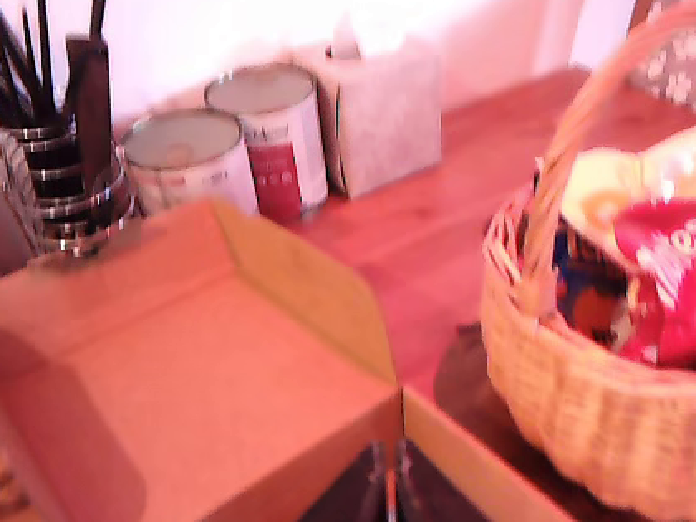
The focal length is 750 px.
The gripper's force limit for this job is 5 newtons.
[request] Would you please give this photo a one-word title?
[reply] Tabletop
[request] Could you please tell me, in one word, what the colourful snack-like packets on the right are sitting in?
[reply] Basket
[request] Which is farther from the spot the photo was taken from, the red bag at pixel (685,287) or the point at (4,116)? Answer in a sentence.
[reply] The point at (4,116), it's more distant.
[request] how much farther is the box at pixel (206,395) compared to the basket at pixel (618,426)
Give it in millimeters. Tell me briefly.
[reply] Just about 82 mm.
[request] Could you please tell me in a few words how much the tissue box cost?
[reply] The photo can't show that.
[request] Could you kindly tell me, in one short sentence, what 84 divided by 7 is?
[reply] 84 divided by 7 is 12.
[request] Need depth of the point at (25,395) from the camera. Give it in millimeters. Answer in a sentence.
[reply] I'd estimate 486 mm.
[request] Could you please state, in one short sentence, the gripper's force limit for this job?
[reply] The gripper's force limit is 5 newtons.
